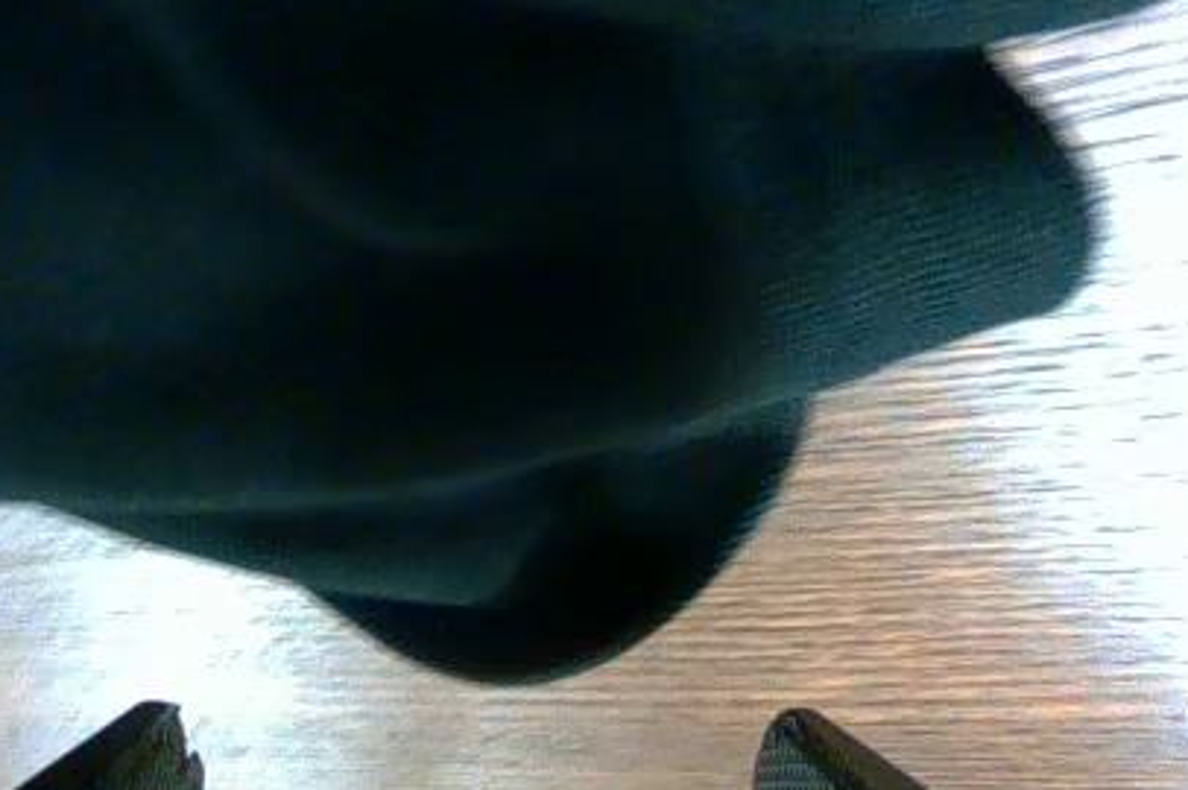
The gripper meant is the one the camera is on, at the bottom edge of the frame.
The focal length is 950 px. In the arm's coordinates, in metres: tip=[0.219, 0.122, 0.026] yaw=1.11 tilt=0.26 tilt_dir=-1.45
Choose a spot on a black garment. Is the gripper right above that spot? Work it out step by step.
Black garment: pixel (326, 229)
Going straight down, the gripper lands at: (526, 551)
Error right in the image ≈ -0.021 m
Error up in the image ≈ 0.043 m
Image right, in the arm's axes = (cos(yaw), sin(yaw)) = (cos(1.11), sin(1.11)) = (0.445, 0.896)
Image up, in the arm's axes = (-sin(yaw), cos(yaw)) = (-0.896, 0.445)
Move = error right * image right + error up * image up = -0.021 * (0.445, 0.896) + 0.043 * (-0.896, 0.445) = (-0.048, 0.000) m
New position = tip + move = (0.219, 0.122) + (-0.048, 0.000) = (0.171, 0.122) m
Distance to move = sqrt((-0.048)^2 + 0.000^2) = 0.048 m
Lined up (within 0.02 m)? 0.048 >= 0.02, so no
